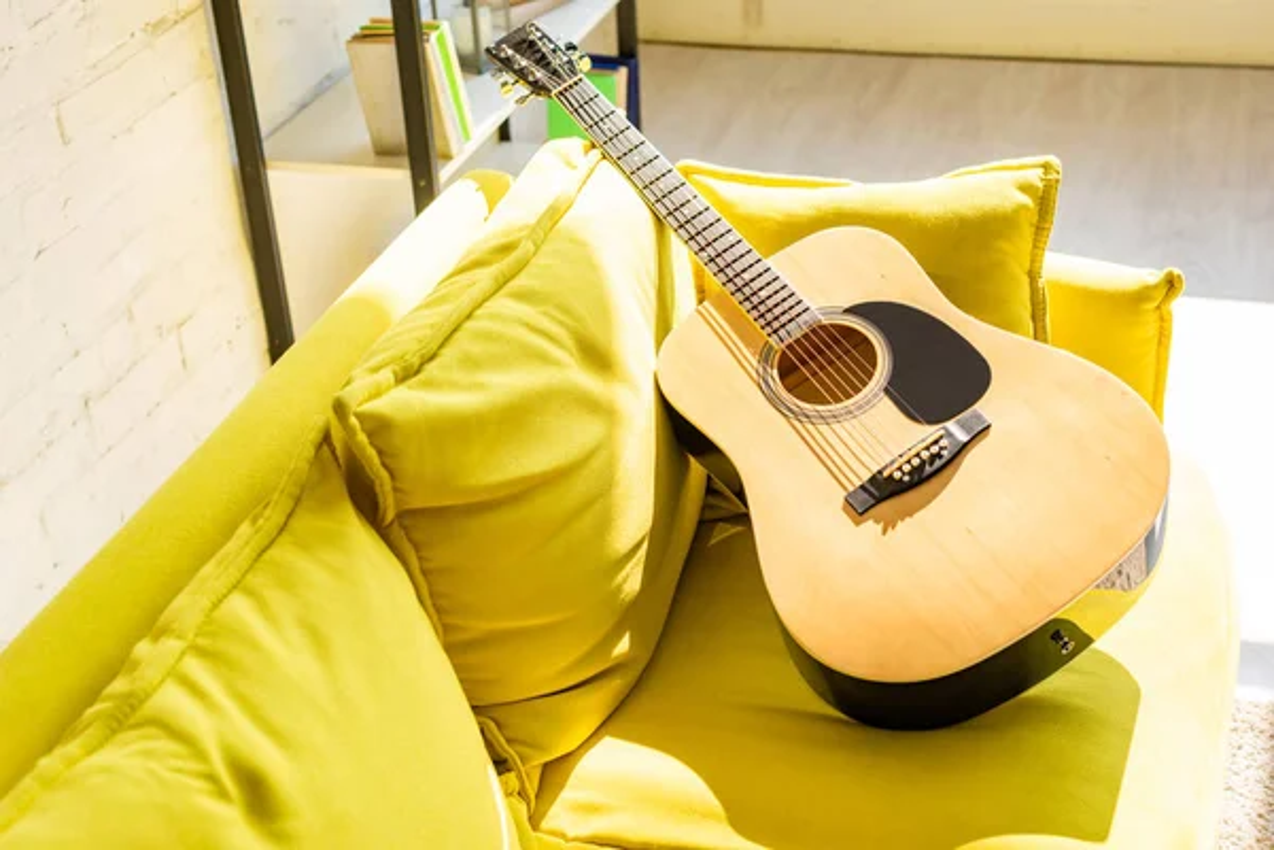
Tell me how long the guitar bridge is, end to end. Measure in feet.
About 0.6ft
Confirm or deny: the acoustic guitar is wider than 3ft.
No
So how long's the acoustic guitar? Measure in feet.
About 3.0ft
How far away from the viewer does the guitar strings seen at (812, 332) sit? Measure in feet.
About 8.6ft
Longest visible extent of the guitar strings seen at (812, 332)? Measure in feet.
About 2.0ft
